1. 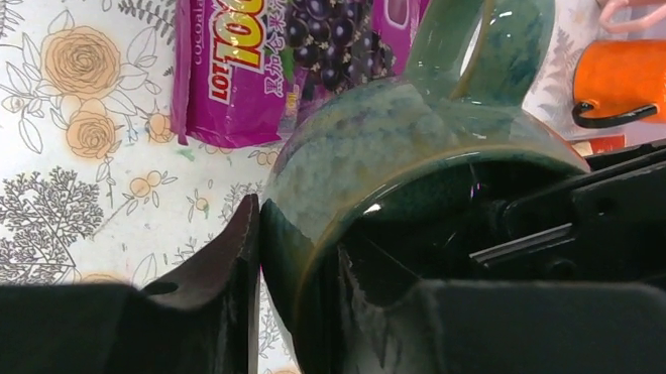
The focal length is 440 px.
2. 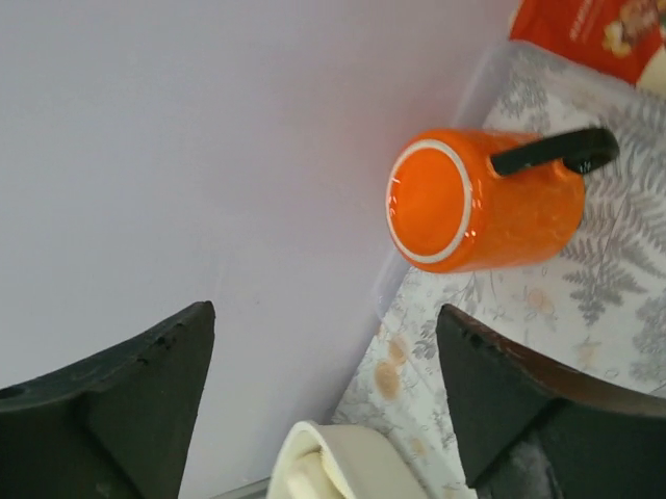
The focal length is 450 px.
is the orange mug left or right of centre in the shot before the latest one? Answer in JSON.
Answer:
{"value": "right"}
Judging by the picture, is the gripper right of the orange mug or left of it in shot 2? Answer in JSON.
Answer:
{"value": "left"}
